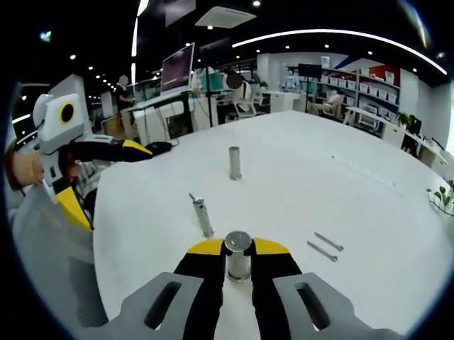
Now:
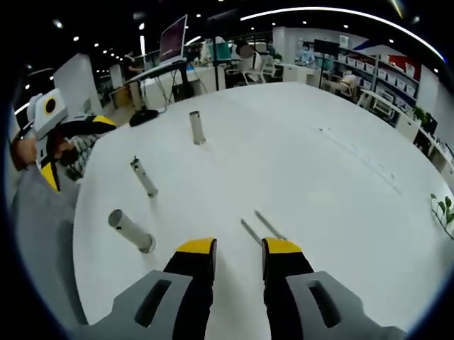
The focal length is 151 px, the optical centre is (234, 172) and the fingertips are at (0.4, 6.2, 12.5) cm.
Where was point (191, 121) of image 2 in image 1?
[230, 156]
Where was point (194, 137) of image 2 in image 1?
[230, 172]
